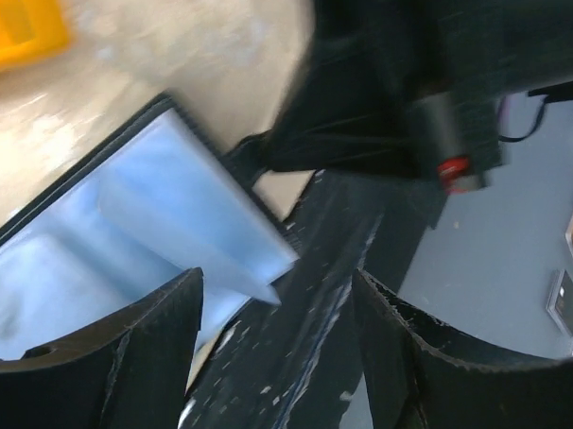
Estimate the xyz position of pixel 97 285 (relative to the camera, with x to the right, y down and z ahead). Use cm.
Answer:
(-7.8, 2.9, 15.3)

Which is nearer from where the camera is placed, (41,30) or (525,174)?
(41,30)

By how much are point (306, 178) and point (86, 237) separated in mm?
126

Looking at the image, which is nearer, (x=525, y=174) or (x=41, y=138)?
(x=41, y=138)

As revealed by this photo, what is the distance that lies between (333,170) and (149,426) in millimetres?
115

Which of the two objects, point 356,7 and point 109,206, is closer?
point 356,7

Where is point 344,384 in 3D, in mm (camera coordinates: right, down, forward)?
(39, 113, 243)

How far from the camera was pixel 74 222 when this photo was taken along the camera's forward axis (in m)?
0.148

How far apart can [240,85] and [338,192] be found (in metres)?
0.090

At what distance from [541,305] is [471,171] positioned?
414mm

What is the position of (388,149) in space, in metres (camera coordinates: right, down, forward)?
(0.040, -0.025, 0.142)

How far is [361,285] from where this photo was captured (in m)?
0.128

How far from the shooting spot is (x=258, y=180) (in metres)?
0.193

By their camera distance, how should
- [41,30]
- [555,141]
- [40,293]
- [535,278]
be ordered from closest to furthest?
[41,30] < [40,293] < [535,278] < [555,141]

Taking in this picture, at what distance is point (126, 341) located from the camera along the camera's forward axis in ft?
0.266

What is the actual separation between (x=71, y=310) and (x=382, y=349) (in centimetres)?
12.2

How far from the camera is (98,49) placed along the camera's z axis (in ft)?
0.527

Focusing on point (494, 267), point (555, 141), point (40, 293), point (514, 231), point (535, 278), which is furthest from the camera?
point (555, 141)

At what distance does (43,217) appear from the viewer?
14.4 cm

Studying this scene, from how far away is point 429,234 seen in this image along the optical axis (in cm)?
29.4

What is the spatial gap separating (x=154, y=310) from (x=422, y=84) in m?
0.093

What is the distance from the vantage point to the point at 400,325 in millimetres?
87

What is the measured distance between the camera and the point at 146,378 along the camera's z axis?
0.091 meters
